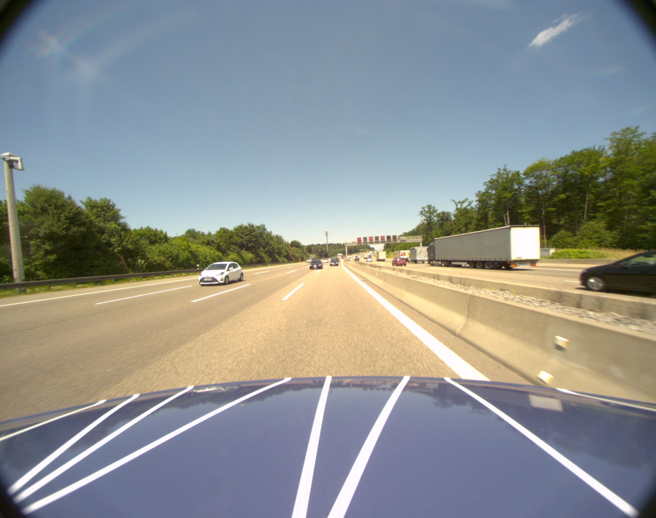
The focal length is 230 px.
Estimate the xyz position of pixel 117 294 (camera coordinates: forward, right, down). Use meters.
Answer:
(12.64, -11.60, 1.79)

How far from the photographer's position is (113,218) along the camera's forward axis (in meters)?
26.3

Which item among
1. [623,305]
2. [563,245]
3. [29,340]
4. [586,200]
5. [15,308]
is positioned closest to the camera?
[29,340]

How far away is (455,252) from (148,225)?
42352mm

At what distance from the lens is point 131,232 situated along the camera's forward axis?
2732 centimetres

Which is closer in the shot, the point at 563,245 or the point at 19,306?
the point at 19,306

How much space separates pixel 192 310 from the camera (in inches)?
311

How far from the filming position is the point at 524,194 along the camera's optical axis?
7010 centimetres

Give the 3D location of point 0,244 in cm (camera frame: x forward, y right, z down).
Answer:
(1676, -2395, -127)

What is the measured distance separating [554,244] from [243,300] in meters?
23.3

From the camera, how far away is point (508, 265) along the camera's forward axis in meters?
21.0

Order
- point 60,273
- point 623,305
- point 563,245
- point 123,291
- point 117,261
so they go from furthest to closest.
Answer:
point 117,261
point 60,273
point 563,245
point 123,291
point 623,305

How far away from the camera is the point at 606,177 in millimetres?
52283

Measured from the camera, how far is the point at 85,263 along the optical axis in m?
21.3

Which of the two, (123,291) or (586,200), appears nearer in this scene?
(123,291)

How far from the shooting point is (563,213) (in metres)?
67.1

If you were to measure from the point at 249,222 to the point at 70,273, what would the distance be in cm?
4866

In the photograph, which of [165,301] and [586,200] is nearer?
[165,301]

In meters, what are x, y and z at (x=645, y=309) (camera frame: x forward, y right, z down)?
(6.47, 8.89, 1.35)

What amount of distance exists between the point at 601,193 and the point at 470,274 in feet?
254

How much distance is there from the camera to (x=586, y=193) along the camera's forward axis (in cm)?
5570

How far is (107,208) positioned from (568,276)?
43.4 meters

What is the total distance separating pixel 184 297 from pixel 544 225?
2528 cm
